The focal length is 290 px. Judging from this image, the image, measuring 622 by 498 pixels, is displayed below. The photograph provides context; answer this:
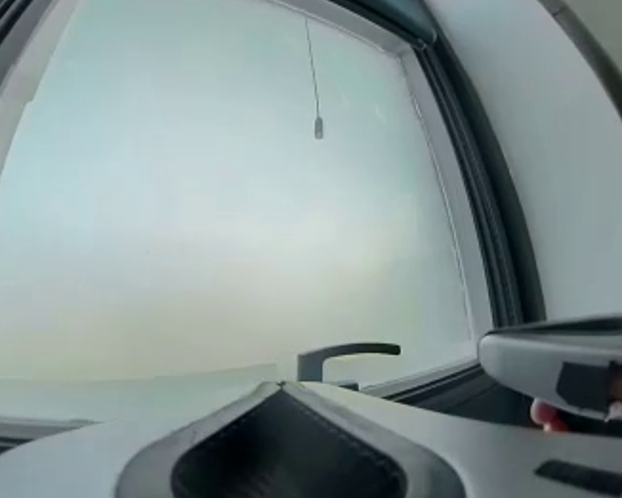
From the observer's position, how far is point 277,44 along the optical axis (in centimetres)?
46.6

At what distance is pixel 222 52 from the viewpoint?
15.56 inches

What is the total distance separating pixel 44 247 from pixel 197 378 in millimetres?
202

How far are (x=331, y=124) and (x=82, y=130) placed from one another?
36.8 cm

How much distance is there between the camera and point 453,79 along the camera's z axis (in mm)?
610

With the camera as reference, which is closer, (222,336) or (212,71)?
(222,336)

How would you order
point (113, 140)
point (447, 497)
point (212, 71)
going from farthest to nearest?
1. point (212, 71)
2. point (113, 140)
3. point (447, 497)

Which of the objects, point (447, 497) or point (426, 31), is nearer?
point (447, 497)

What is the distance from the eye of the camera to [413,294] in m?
0.447

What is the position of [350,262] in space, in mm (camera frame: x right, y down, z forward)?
(54, 18, 399)

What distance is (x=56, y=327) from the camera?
202 mm

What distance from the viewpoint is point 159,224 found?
0.281 metres

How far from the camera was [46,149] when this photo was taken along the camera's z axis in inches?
9.12

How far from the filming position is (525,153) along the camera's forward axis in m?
0.515

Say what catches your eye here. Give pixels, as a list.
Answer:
- cord weight (319, 126)

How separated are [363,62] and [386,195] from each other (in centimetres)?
35.6

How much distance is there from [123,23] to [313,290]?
1.614 ft

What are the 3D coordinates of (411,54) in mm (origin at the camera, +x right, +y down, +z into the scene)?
(271, -504, 660)
